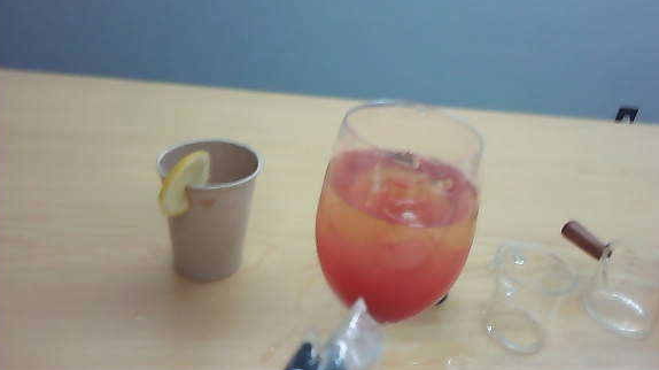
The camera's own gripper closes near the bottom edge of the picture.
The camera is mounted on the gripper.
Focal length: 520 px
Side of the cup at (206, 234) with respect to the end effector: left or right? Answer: Left.
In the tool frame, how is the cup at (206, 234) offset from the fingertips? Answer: Left by 0.114 m, down by 0.161 m and forward by 0.245 m.
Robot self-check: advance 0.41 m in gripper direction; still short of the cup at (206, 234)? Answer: No.
